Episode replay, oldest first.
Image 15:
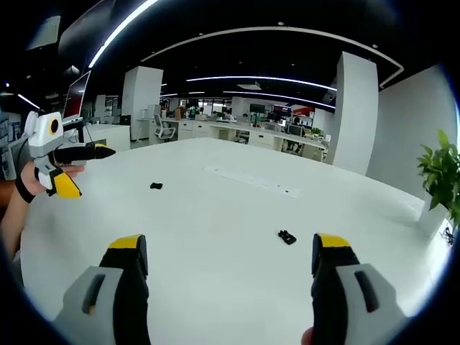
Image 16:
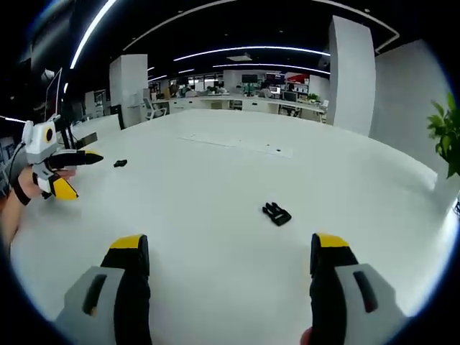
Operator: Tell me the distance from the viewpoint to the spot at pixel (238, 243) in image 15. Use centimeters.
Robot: approx. 20.4cm
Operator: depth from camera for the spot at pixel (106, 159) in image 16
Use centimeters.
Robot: approx. 28.5cm
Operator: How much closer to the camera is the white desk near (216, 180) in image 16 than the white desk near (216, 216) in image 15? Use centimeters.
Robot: 5.6cm
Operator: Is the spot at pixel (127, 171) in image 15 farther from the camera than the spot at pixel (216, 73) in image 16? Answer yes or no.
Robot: no
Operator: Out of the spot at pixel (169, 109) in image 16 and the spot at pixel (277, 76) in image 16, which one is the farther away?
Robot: the spot at pixel (277, 76) in image 16
